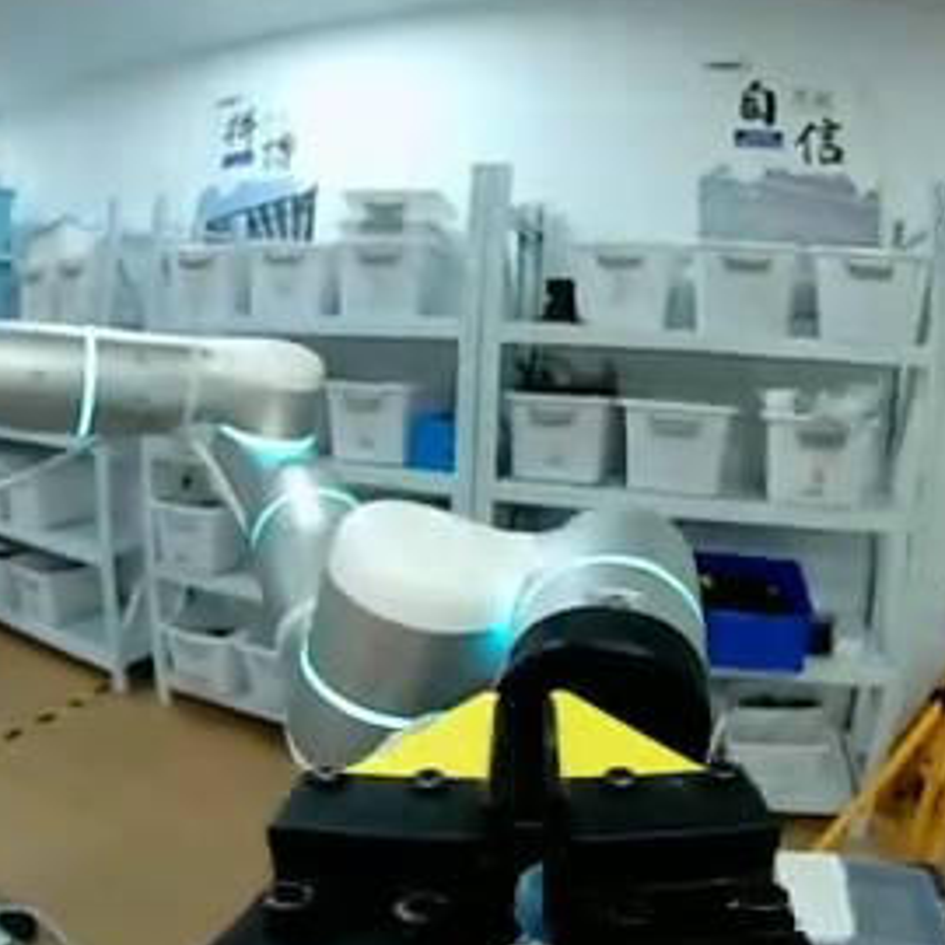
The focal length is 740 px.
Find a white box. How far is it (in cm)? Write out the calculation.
Pixel: (565, 435)
Edges: (513, 434), (614, 442)
Apparent span = sqrt((614 - 513)^2 + (442 - 434)^2) = 101 px
True span: about 26.6 cm
Depth = focal length * true span / apparent span = 740 * 26.6 / 101 = 194.9 cm
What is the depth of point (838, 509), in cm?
173.0
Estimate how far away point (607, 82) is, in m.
2.291
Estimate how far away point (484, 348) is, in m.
1.916
